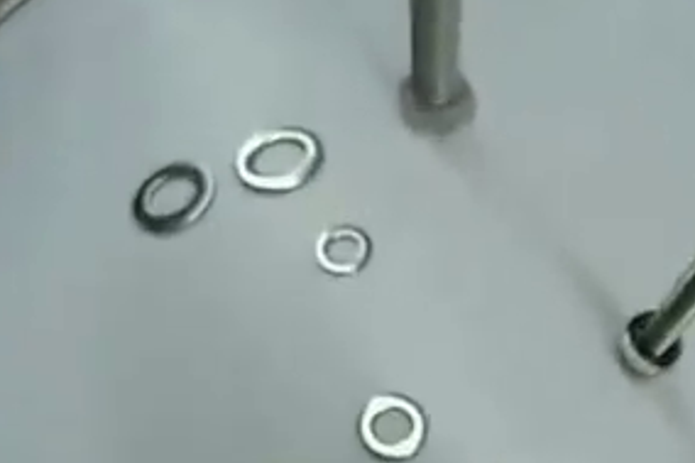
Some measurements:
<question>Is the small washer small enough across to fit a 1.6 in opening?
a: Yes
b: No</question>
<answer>a: Yes</answer>
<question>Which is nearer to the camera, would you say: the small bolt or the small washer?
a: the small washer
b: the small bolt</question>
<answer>b: the small bolt</answer>
